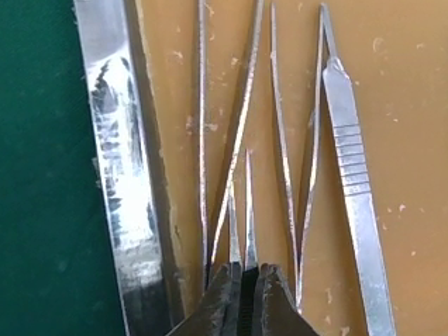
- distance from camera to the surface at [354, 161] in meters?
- 0.166 m.
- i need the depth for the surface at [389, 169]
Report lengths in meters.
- 0.175 m.
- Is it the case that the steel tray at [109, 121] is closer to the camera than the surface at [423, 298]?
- Yes.
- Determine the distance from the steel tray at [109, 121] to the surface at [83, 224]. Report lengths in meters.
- 0.029 m.
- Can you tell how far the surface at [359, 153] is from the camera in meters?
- 0.167 m.
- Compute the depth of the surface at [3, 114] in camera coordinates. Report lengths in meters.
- 0.151 m.
